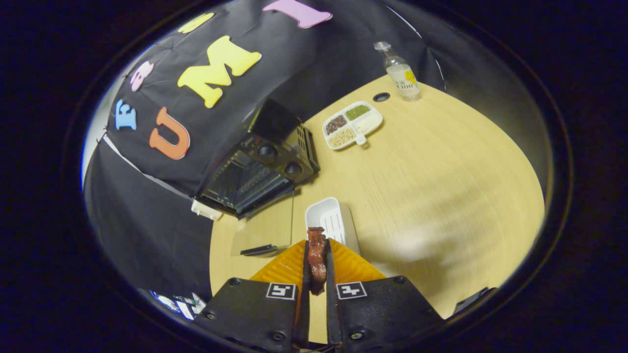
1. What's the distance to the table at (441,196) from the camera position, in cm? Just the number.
18.7
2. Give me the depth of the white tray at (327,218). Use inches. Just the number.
11.0
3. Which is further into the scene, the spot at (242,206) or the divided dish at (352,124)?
spot at (242,206)
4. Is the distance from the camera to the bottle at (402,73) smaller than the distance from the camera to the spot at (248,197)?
Yes
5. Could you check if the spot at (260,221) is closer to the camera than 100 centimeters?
Yes
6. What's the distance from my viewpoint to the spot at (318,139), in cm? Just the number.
47.6
